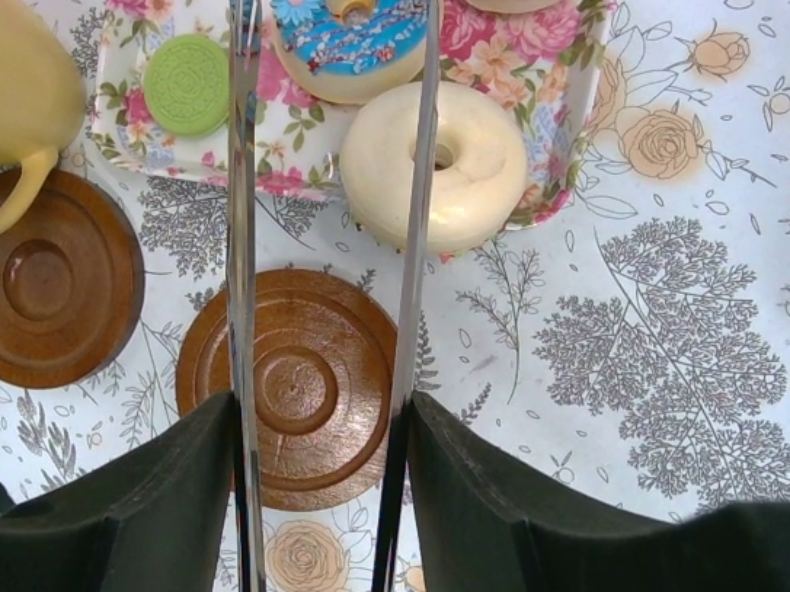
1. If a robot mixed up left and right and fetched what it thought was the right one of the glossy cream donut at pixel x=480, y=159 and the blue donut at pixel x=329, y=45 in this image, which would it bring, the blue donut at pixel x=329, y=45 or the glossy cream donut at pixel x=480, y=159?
the blue donut
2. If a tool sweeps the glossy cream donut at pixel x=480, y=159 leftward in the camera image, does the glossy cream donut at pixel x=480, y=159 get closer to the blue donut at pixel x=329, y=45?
yes
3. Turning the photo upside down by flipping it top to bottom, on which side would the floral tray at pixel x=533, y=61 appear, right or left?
right
